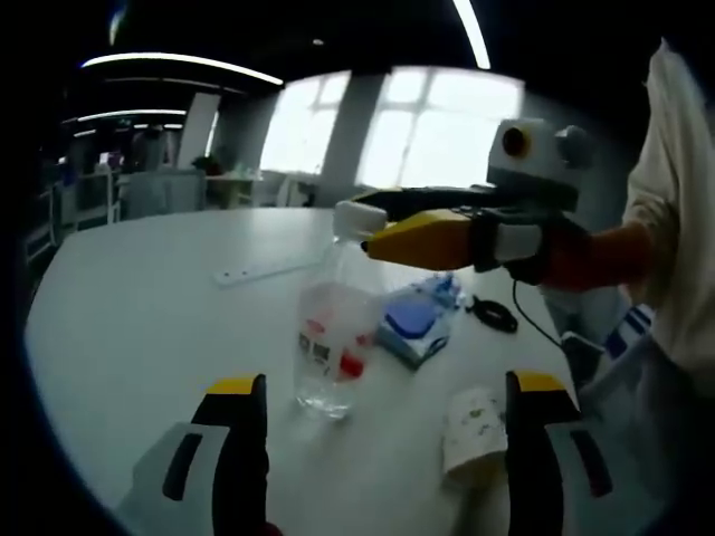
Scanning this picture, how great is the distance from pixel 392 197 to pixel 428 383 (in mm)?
209

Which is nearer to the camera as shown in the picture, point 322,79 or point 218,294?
point 218,294

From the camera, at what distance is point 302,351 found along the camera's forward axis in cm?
15.1

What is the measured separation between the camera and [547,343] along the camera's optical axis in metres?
0.413

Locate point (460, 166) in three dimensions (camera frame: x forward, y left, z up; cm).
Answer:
(224.4, -85.9, 116.0)

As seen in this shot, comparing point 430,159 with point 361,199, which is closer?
point 361,199

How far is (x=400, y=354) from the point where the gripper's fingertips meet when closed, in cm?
17.4

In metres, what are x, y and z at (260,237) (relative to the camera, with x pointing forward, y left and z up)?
(0.582, 0.325, 0.104)

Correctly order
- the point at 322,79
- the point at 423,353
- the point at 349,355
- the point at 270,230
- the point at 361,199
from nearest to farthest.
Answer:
the point at 349,355
the point at 361,199
the point at 423,353
the point at 270,230
the point at 322,79

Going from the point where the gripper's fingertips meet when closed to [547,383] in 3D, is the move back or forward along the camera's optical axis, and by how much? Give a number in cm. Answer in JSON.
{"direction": "back", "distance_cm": 4.6}

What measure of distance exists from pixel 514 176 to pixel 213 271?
0.454 meters

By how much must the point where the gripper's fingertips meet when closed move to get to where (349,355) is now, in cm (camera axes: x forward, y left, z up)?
(1.9, 1.7, 0.0)

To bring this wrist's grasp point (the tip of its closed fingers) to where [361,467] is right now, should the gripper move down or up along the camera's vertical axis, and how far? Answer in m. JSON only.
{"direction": "down", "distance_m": 0.101}

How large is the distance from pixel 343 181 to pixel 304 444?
3.148 m

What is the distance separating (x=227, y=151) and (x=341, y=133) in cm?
325.0

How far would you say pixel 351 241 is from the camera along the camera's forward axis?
0.433ft

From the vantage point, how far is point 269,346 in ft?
0.796

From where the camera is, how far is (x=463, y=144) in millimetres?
2166

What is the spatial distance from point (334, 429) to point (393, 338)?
0.141m

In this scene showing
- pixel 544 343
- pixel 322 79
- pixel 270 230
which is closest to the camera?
pixel 544 343

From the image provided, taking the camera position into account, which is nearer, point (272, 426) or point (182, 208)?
point (272, 426)

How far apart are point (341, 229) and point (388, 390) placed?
18.3cm

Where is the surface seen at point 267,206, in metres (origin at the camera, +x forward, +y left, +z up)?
(2.636, 1.408, 0.868)

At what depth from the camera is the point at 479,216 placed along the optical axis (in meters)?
0.105

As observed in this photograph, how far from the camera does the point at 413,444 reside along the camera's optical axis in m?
0.172

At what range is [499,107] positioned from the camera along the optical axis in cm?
183.5

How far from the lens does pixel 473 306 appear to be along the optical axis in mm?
487
